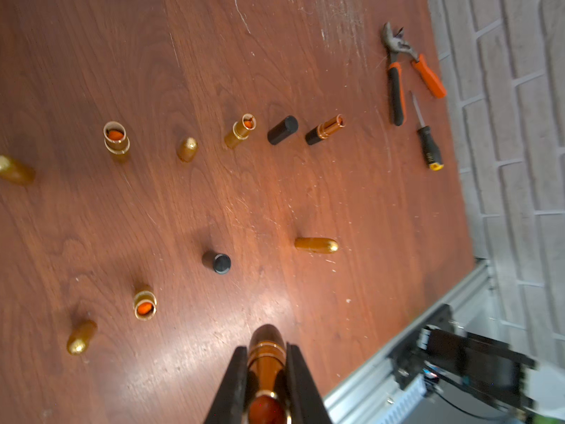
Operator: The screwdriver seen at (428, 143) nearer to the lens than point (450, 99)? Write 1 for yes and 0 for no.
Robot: 1
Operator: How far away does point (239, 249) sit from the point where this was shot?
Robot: 29.9 cm.
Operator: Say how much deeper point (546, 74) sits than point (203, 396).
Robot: 22.7 cm.
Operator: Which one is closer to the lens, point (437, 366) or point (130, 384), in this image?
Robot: Point (130, 384).
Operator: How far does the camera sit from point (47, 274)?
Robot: 20.4 cm.
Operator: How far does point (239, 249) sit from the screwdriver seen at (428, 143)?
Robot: 45.3 cm.
